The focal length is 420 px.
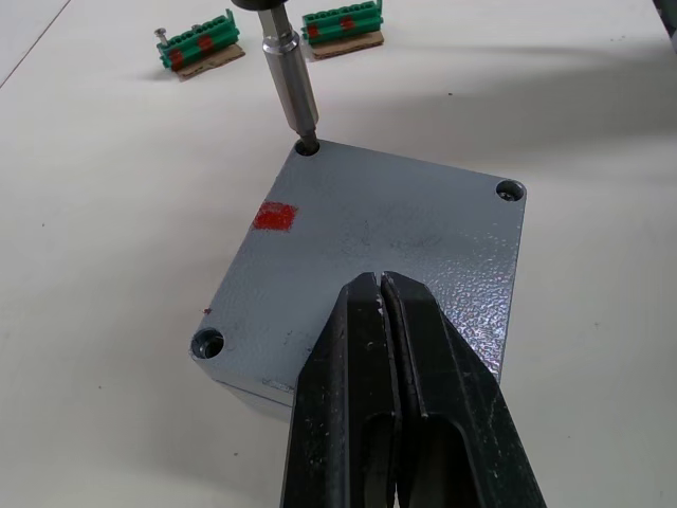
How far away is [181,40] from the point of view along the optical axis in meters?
0.24

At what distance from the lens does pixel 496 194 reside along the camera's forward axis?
0.12m

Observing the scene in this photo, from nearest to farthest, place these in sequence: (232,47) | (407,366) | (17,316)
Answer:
(407,366) → (17,316) → (232,47)

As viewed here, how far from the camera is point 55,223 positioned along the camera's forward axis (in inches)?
7.53

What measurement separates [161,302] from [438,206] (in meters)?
0.12

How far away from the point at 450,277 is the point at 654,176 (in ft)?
0.50

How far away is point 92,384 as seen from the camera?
0.15m

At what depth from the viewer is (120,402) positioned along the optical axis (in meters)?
0.15

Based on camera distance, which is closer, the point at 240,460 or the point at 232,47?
the point at 240,460

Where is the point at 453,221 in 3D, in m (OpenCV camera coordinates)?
(0.031, -0.009, 0.113)

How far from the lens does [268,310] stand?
10.5 centimetres

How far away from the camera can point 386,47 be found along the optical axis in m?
0.25

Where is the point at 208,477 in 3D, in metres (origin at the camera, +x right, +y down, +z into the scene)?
(-0.042, 0.072, 0.132)

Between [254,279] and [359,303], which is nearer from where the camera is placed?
[359,303]

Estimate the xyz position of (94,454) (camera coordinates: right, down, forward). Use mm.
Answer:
(-83, 68, 138)

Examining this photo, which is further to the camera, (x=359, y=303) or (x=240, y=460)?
(x=240, y=460)

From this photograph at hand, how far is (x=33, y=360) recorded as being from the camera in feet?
0.52

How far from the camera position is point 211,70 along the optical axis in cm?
24.7

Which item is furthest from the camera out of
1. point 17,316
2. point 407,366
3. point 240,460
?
point 17,316

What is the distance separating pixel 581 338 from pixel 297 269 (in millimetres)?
113

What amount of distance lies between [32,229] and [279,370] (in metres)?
0.16

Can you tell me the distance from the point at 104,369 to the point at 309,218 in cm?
10.3

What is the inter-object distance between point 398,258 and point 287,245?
0.098ft
